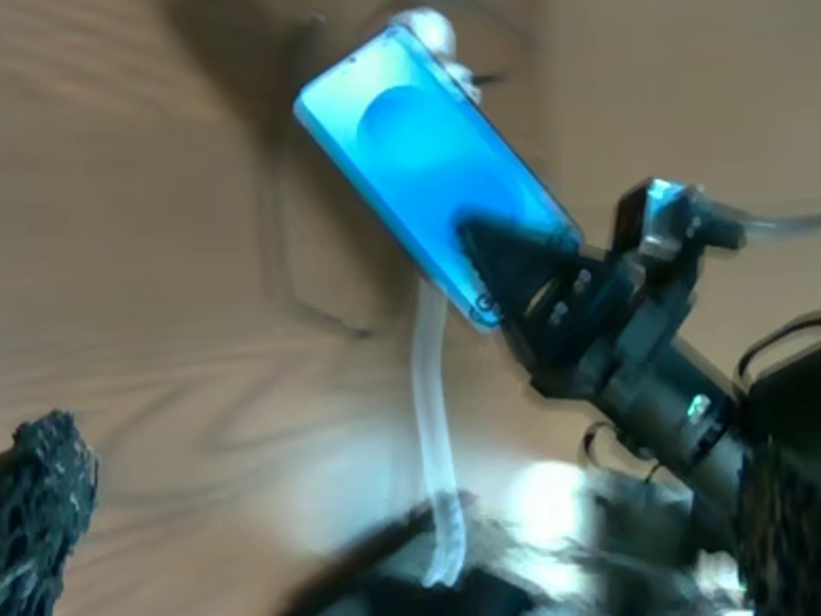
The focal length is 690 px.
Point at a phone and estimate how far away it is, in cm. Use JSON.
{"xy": [389, 112], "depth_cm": 35.0}
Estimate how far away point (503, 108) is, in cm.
92.1
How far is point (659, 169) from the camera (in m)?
0.99
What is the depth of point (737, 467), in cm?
31.1
